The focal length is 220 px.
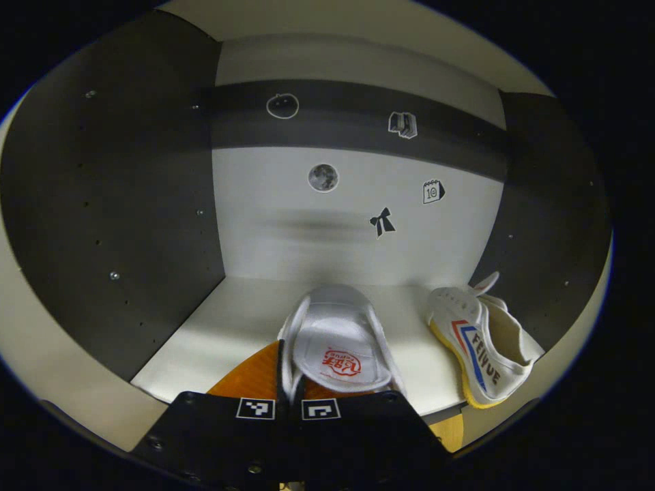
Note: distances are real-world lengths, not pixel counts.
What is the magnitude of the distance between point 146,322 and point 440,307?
0.997 ft

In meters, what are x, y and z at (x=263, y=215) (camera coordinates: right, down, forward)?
(-0.087, -0.048, 0.287)

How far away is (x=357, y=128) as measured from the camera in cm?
22.9

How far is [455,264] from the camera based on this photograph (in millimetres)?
353

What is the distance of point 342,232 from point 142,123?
0.280m

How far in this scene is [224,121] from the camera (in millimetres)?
209

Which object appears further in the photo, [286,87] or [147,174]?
[286,87]

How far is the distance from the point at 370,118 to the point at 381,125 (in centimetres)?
1.7

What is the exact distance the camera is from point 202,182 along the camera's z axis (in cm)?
22.1

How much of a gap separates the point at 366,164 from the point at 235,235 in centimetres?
21.6

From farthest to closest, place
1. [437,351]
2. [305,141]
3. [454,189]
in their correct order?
[454,189], [305,141], [437,351]

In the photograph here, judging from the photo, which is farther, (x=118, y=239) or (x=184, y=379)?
(x=184, y=379)

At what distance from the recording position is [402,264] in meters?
0.346

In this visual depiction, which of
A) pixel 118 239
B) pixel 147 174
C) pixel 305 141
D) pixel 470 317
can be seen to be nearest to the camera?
pixel 118 239

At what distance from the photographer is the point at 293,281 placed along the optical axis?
0.347 m

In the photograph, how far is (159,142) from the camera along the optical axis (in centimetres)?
12.2

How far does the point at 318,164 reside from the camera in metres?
0.253

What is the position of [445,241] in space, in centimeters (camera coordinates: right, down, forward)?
(19.8, -0.8, 32.5)

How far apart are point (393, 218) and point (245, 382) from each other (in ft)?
0.928

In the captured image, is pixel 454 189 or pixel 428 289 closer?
pixel 454 189

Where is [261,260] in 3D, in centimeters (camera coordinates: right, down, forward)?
(-10.2, 2.7, 32.8)

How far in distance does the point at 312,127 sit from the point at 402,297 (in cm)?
30.0

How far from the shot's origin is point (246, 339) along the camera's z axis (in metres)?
0.193
